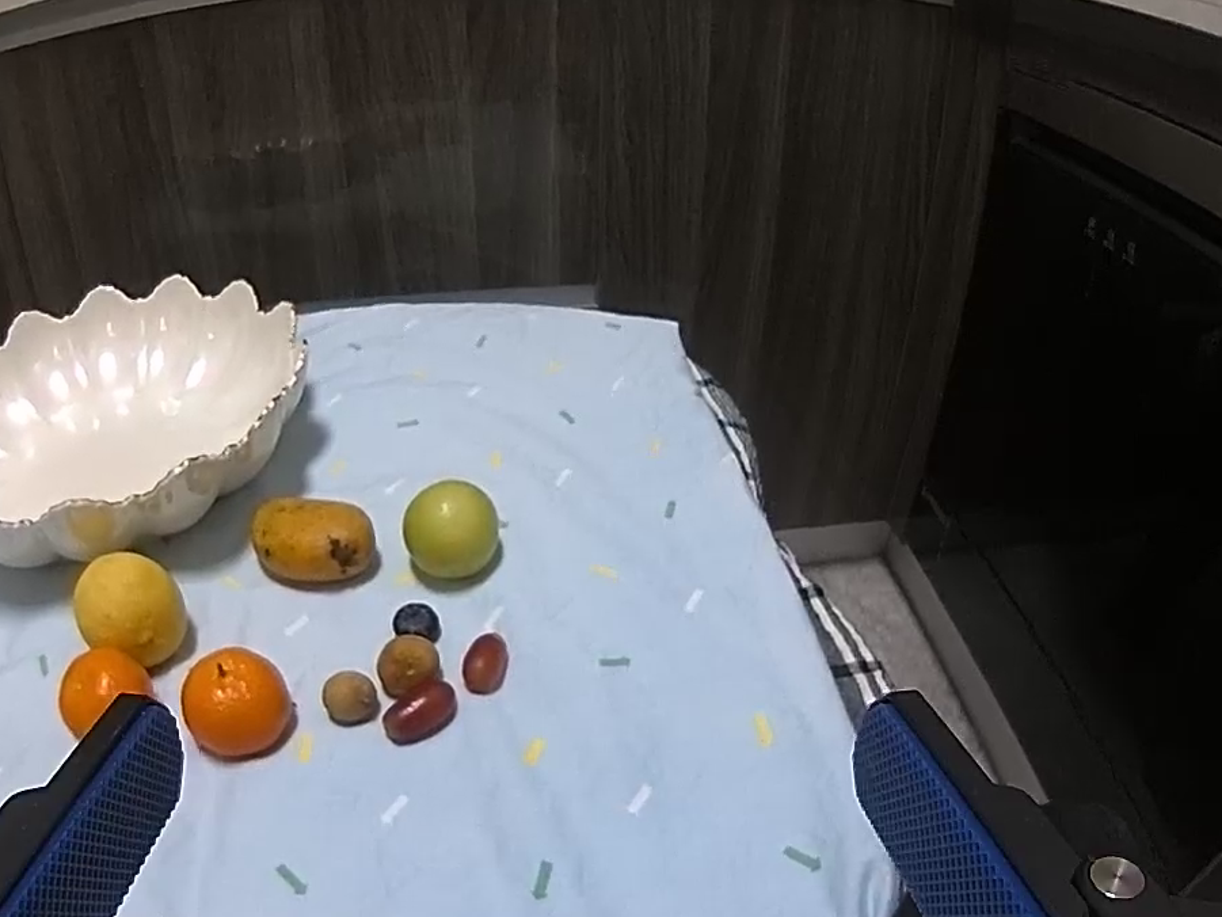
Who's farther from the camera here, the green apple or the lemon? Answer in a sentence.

The more distant is the green apple.

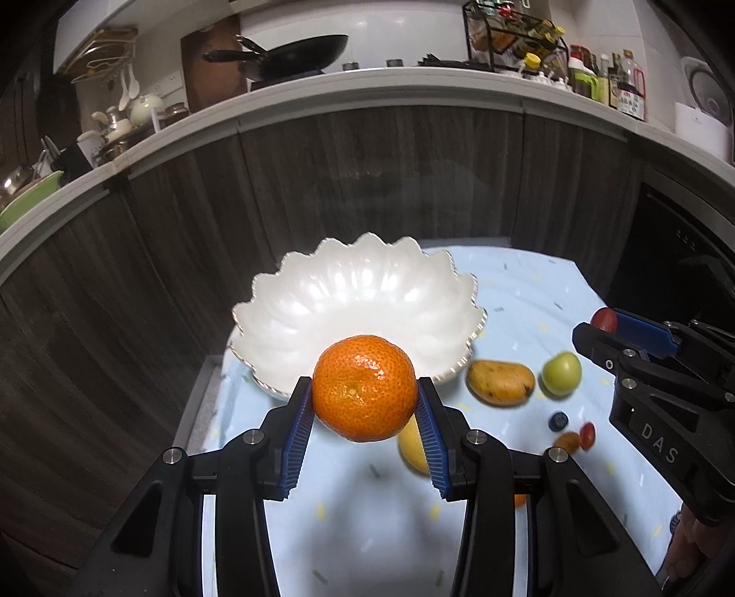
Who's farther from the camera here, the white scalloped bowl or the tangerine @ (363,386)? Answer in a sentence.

The more distant is the white scalloped bowl.

